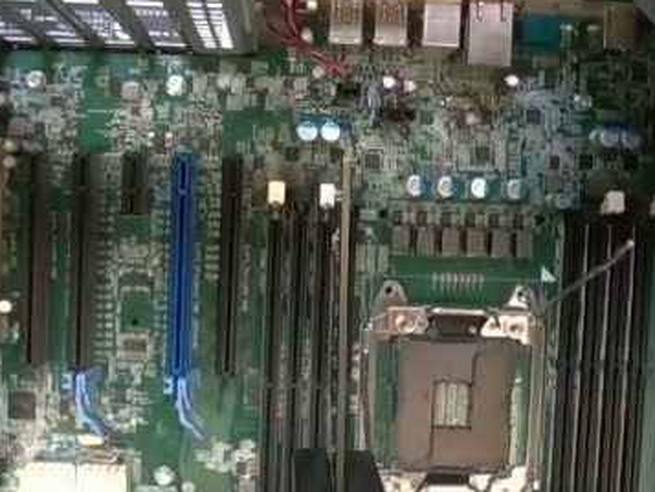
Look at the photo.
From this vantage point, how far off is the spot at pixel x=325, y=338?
Roughly 30.3 cm

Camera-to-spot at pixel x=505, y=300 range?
Roughly 31.1 cm

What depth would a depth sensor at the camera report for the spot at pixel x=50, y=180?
Roughly 29.5 cm

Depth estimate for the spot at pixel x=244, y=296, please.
Roughly 30.2 cm

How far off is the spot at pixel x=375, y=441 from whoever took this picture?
Roughly 30.8 cm

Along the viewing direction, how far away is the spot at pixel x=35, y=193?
Roughly 28.9 cm

